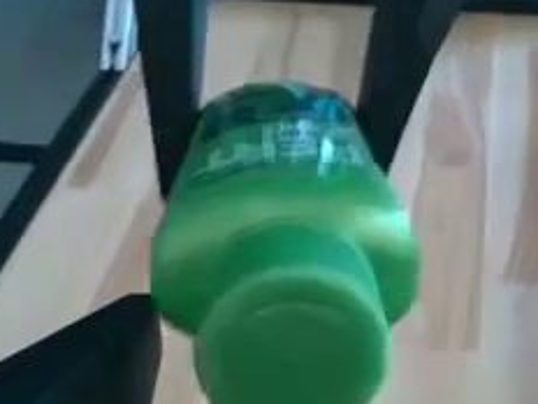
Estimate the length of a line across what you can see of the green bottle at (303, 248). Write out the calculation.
Actual size ≈ 3.5 cm
Endpoints: (169, 320), (398, 198)
Size in pixels = √((398 − 169)² + (320 − 198)²) = 259 px
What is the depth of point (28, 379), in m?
0.077
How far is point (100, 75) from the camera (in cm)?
57.2
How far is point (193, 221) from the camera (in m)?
0.100
